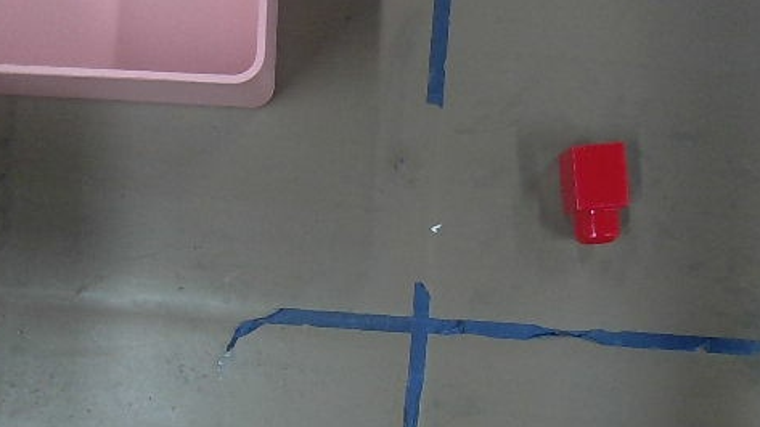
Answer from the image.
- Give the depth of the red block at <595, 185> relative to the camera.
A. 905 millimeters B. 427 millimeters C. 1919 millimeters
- B. 427 millimeters
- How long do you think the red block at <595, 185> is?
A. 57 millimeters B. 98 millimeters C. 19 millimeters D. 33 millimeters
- A. 57 millimeters
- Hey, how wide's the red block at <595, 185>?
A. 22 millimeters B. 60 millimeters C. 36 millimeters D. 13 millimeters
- C. 36 millimeters
